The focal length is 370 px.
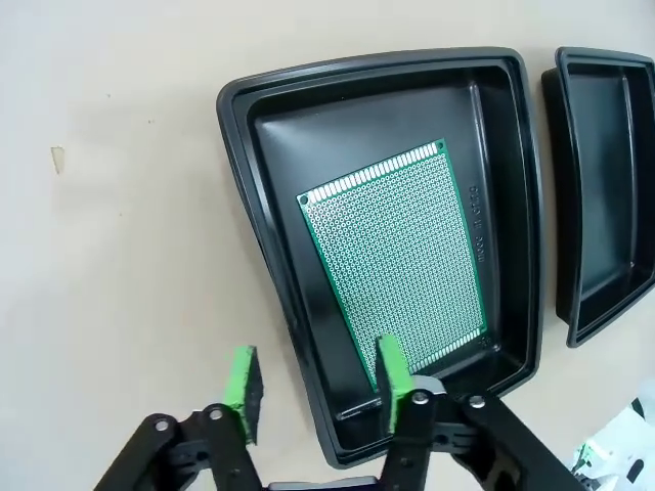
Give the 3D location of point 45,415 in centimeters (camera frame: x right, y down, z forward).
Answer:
(-16.2, 9.5, 15.4)

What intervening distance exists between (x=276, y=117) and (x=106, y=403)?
17.0 cm

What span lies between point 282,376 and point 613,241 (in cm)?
26.6

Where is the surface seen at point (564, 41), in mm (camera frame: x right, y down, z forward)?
(158, -139, 181)

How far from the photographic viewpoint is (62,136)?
0.128 metres

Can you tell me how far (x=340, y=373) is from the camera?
19.1cm

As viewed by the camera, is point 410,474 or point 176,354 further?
point 176,354

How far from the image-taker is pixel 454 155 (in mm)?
178

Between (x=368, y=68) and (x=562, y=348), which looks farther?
(x=562, y=348)

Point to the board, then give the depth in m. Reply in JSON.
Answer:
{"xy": [394, 266], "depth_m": 0.184}

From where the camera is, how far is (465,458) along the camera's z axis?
0.096 m

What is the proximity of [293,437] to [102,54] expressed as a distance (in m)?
0.221

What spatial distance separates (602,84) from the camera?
0.641ft

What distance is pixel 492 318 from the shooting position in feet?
0.692

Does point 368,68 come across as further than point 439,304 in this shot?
No

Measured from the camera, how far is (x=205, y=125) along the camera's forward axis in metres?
0.146

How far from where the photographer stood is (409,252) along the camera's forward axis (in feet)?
0.605

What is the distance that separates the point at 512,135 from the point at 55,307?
239 mm
